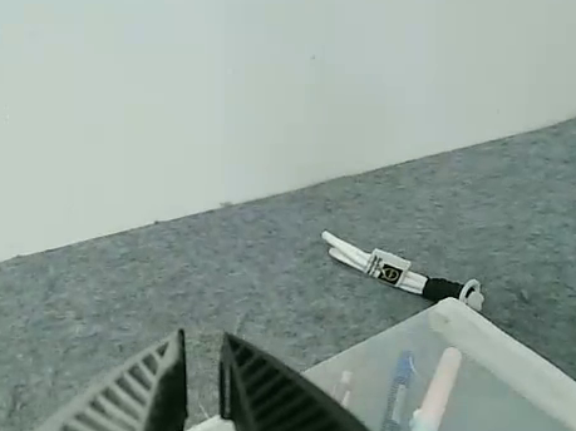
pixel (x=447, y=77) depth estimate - 63.8 centimeters
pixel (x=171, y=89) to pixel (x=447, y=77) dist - 30.8 centimeters
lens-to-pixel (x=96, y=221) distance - 52.4 centimeters
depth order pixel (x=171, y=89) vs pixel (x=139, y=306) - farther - pixel (x=171, y=89)
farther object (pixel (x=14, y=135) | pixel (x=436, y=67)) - pixel (x=436, y=67)
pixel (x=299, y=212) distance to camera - 56.1 centimeters
